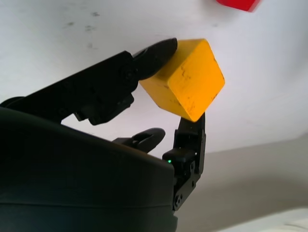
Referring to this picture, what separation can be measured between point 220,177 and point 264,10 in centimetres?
72.2

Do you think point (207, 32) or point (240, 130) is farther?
point (240, 130)

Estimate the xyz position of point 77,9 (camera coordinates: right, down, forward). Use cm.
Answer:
(-8.7, -11.6, 20.2)

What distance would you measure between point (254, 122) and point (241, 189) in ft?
1.406

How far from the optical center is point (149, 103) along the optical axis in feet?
1.247

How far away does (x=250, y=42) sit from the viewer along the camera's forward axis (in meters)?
0.300

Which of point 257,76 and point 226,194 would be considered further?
point 226,194

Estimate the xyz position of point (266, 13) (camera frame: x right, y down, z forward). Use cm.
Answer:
(15.1, -14.3, 26.2)

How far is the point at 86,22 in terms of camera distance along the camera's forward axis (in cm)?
21.7

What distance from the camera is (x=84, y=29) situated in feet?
0.732

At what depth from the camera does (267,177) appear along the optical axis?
0.862m

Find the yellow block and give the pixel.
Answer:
(185, 80)

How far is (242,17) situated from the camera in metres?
0.258

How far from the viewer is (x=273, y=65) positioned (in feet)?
1.184

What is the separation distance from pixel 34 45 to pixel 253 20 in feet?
0.957

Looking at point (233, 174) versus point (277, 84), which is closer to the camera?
point (277, 84)

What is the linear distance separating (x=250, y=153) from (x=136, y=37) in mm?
781

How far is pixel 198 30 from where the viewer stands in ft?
0.852
